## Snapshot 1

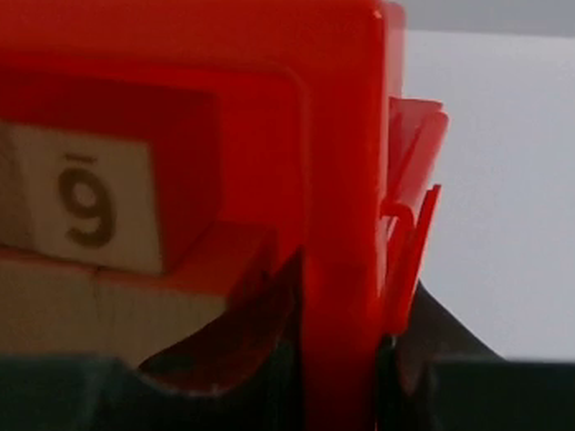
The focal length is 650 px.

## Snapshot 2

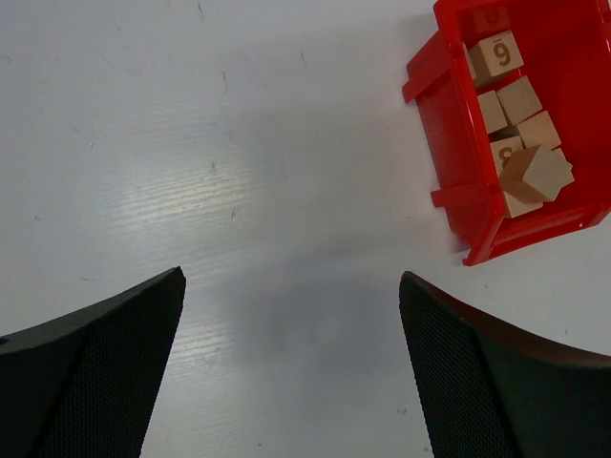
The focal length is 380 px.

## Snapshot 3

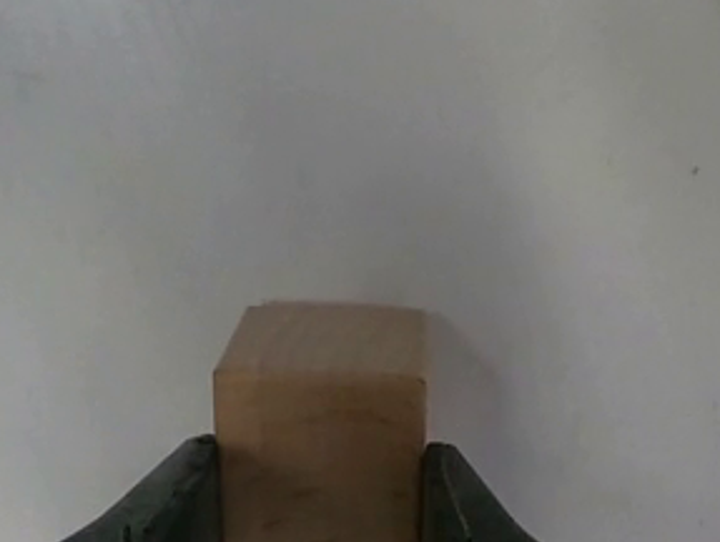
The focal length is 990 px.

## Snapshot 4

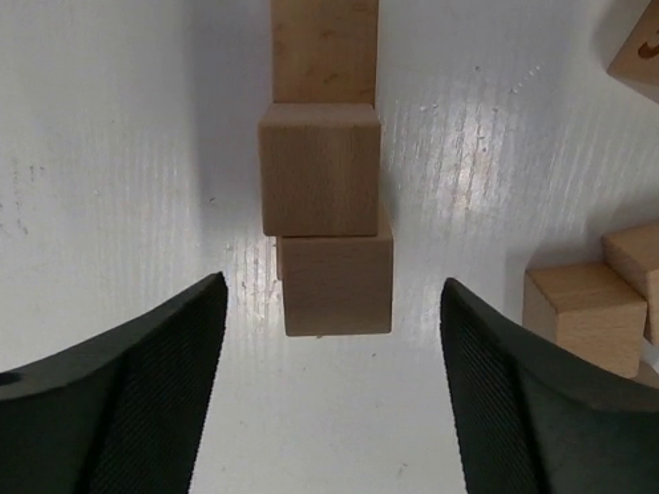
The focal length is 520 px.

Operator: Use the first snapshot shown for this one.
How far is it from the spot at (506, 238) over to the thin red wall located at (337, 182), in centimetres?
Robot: 55.3cm
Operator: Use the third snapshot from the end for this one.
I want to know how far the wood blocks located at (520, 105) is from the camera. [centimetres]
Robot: 28.7cm
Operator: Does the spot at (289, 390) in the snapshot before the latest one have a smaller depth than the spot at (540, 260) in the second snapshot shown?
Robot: Yes
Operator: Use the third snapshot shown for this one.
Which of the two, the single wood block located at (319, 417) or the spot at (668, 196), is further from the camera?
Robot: The spot at (668, 196)
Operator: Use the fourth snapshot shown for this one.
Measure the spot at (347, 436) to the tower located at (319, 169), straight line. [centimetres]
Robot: 13.4cm
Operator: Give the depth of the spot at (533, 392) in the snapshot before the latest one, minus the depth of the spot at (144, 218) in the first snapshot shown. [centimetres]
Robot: 3.2cm
